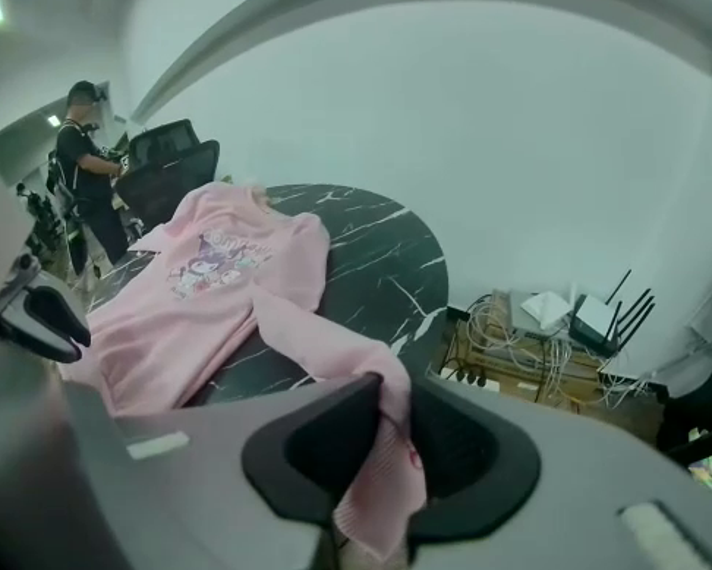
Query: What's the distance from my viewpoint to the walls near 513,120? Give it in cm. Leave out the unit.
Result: 44.2
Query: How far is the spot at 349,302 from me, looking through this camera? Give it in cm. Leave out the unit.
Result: 29.6
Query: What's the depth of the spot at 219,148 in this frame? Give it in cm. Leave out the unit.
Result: 95.4
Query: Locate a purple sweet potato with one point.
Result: no purple sweet potato visible
